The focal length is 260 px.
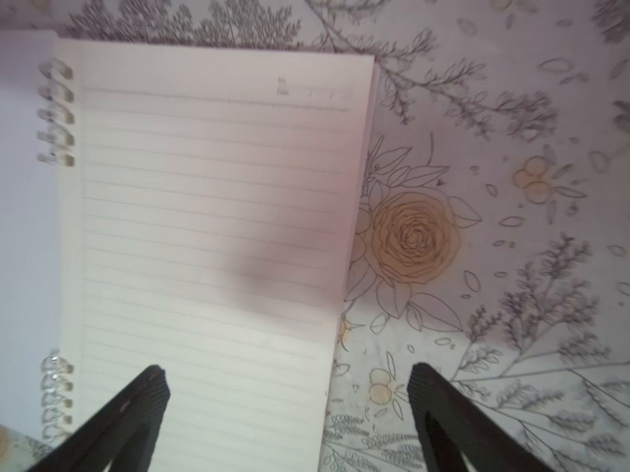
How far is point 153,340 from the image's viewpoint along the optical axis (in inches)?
5.44

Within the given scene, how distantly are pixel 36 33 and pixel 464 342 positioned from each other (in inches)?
10.05

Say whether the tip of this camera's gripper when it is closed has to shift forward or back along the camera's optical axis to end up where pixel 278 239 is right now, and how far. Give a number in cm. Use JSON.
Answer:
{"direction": "forward", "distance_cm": 3.2}

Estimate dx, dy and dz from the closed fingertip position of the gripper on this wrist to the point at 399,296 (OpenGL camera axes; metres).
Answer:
(0.048, 0.023, -0.034)

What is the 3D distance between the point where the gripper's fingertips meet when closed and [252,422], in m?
0.068

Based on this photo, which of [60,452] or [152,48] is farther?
[152,48]

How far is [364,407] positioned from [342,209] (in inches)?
3.66

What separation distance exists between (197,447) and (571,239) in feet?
0.677

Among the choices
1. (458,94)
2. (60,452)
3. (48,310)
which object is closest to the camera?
(60,452)

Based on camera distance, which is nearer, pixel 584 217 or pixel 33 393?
pixel 584 217

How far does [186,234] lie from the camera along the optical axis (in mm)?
129

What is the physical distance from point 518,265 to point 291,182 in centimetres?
10.4

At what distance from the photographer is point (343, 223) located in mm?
126

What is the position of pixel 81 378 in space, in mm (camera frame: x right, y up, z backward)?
(-139, -79, -144)

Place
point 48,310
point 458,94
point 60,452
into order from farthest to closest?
point 48,310 > point 458,94 > point 60,452

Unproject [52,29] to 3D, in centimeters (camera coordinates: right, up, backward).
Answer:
(-13.4, 9.9, -11.8)

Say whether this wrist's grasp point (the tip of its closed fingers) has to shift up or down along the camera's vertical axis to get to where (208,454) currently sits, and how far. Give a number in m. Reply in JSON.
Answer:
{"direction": "down", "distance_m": 0.066}

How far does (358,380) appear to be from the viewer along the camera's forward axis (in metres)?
0.135

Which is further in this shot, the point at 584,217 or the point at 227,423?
the point at 227,423

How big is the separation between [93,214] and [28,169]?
0.045 metres

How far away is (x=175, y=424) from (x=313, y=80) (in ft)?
0.607

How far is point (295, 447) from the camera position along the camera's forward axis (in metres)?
0.142

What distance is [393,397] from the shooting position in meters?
0.135

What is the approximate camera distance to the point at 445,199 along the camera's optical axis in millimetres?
123

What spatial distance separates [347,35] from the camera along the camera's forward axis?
0.378 feet

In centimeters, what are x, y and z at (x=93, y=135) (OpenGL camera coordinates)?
(-11.6, 4.9, -12.5)

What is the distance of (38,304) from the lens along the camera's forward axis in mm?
139
